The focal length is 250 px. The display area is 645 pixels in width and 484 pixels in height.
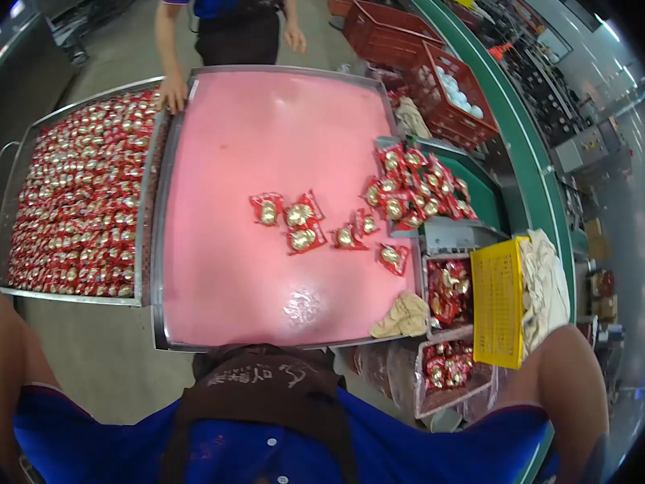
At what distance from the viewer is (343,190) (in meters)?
0.789

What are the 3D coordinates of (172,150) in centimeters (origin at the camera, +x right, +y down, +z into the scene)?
(-49.0, -30.6, 66.7)

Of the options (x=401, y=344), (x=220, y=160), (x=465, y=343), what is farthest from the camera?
(x=465, y=343)

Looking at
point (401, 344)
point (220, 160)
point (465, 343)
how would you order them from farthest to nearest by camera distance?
point (465, 343) → point (401, 344) → point (220, 160)

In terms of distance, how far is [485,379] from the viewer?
0.860 metres

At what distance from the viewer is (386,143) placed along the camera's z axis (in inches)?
31.15

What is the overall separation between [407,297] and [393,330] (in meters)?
0.115

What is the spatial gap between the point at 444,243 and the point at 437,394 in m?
0.619

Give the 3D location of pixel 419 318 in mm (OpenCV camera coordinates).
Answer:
(306, 237, 704)

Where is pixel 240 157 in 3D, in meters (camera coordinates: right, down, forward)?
(-0.259, -0.272, 0.733)

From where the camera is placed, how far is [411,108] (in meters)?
0.788

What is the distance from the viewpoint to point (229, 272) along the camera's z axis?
64.5cm

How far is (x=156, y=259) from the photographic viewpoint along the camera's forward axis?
591mm

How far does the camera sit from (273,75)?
2.742 ft

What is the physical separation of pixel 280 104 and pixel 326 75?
0.914ft

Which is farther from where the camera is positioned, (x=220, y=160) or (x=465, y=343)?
(x=465, y=343)

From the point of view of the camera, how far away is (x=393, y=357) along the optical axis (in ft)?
2.910

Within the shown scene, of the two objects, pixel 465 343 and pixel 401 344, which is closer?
pixel 401 344

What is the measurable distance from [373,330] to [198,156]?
30.62 inches

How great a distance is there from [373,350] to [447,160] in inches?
36.56

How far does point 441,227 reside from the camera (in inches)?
29.15

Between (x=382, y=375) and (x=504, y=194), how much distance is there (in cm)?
113.2
